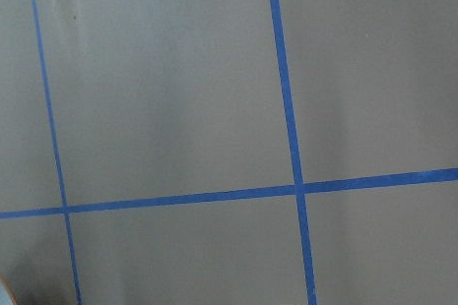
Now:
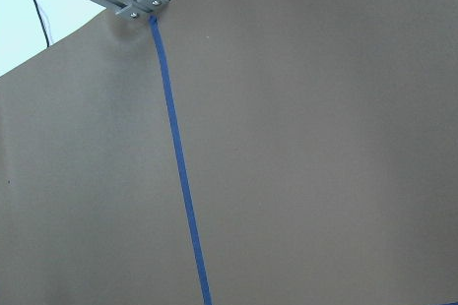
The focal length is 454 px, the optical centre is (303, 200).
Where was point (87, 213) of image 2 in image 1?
[161, 53]
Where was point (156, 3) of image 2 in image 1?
out of view
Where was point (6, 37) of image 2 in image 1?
out of view
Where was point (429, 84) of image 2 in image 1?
out of view
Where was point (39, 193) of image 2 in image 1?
[108, 30]
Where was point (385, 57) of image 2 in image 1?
out of view
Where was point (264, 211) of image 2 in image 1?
[371, 46]
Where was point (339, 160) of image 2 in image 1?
out of view
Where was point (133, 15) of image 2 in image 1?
out of view
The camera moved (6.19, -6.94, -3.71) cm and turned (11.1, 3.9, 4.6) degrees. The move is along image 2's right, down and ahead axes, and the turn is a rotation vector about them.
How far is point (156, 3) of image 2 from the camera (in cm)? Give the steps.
In image 1: out of view, so can't triangulate
Depth by eye: about 50.0 cm
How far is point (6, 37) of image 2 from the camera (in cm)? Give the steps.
In image 1: out of view, so can't triangulate
Depth by eye: about 82.5 cm
